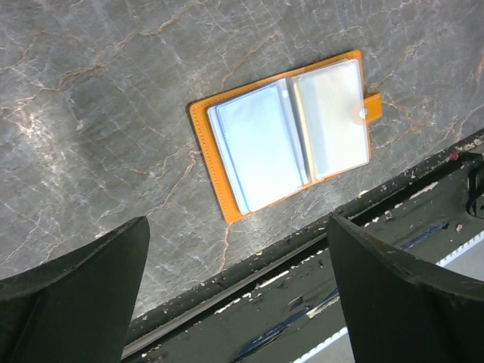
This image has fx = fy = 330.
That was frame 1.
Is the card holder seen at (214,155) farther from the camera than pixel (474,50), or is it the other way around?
Pixel (474,50)
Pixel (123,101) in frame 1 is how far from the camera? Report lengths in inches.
8.8 inches
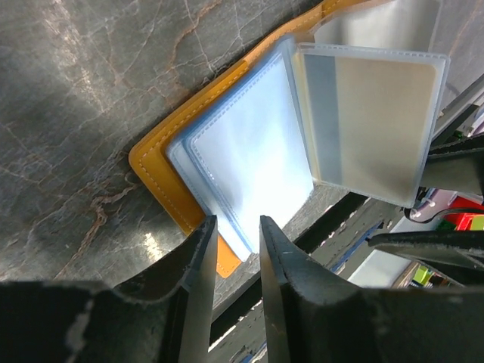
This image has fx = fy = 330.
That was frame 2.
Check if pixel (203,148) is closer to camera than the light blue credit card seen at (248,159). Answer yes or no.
Yes
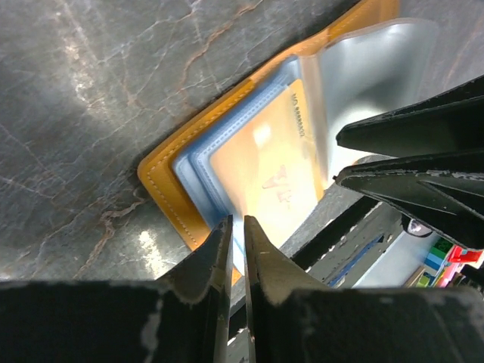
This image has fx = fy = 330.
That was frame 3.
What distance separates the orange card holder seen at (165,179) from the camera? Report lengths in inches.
4.8 inches
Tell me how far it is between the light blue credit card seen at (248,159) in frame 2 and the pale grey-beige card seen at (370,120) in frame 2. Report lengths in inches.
2.1 inches
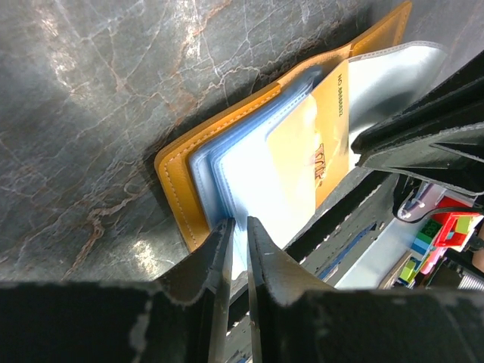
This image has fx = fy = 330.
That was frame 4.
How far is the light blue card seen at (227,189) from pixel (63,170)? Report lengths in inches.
2.3 inches
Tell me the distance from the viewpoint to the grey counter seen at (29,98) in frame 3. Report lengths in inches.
3.3 inches
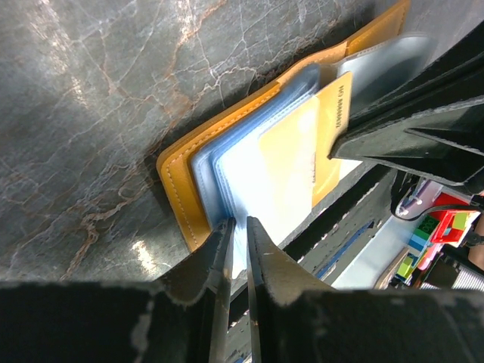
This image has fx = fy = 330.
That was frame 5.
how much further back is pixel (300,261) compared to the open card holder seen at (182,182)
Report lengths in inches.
5.8 inches
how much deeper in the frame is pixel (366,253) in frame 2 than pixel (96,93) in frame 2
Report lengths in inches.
11.3 inches
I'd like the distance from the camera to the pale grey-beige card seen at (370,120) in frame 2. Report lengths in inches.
5.5 inches
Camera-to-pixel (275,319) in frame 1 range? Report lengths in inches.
13.1 inches
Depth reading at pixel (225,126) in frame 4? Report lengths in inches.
4.7 inches
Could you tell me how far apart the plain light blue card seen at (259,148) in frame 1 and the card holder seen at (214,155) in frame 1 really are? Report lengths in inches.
1.4 inches
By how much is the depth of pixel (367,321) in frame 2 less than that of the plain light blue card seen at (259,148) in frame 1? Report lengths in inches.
9.1 inches
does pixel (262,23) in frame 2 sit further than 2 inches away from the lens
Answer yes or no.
Yes
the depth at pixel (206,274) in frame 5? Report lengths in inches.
3.2 inches
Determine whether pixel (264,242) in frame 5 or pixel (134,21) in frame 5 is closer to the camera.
Pixel (134,21) in frame 5
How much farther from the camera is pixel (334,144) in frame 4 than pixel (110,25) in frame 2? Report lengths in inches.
3.4 inches
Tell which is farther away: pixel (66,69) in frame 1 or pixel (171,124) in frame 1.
Pixel (171,124) in frame 1
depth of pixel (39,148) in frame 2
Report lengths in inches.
3.6 inches
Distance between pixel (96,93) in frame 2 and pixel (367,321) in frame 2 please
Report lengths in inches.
3.6 inches
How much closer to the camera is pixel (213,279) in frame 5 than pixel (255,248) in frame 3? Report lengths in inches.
0.9 inches
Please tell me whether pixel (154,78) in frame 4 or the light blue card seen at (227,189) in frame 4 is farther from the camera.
The light blue card seen at (227,189) in frame 4
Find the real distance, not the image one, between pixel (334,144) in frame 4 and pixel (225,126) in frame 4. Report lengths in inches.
3.1 inches
